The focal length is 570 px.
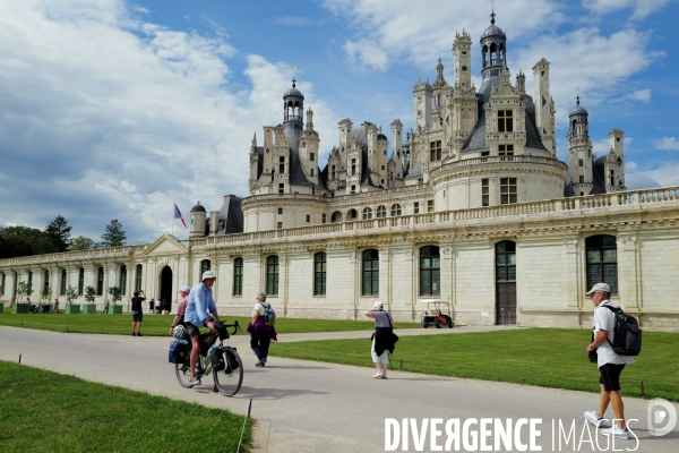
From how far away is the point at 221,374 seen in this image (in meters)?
10.8

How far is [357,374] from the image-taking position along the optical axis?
44.9ft

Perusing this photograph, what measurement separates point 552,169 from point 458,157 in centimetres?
790

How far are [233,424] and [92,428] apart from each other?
193 cm

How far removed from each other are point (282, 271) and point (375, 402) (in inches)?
1459

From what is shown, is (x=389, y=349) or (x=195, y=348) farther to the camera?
(x=389, y=349)

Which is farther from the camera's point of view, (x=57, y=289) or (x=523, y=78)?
(x=57, y=289)

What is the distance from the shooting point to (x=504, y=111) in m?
49.2

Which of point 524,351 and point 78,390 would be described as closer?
point 78,390

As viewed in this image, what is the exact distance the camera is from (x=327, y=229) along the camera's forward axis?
4384 centimetres

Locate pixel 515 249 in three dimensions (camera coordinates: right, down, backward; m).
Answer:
(10.52, 1.39, -33.91)

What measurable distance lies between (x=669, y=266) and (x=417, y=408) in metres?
24.2

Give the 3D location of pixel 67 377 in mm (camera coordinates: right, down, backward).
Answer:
(-5647, 3135, -11773)

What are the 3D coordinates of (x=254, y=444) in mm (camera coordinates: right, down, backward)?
(-1105, 2818, -7340)

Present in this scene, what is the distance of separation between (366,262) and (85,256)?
43.5m

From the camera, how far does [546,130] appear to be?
50875 millimetres

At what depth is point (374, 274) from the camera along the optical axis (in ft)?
134

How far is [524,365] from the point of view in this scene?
49.5ft

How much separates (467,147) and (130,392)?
4381 centimetres

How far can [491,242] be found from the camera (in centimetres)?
3469

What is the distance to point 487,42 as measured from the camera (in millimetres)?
59688

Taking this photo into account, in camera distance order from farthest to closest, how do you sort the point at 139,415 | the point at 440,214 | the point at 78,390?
the point at 440,214 → the point at 78,390 → the point at 139,415

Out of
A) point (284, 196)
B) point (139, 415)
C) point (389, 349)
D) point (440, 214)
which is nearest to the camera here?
point (139, 415)
